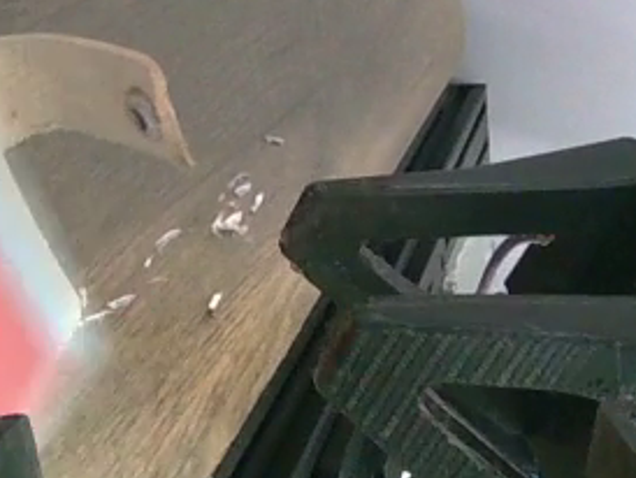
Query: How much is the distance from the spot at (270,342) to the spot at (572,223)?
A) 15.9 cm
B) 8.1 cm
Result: A)
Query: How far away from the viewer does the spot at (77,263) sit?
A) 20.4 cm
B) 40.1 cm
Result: A)
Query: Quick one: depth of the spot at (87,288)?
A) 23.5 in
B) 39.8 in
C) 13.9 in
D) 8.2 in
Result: D)
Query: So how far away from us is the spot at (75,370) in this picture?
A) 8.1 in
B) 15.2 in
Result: A)
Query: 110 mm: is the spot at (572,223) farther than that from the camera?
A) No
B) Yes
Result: B)
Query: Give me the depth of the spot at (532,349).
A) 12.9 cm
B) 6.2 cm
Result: A)
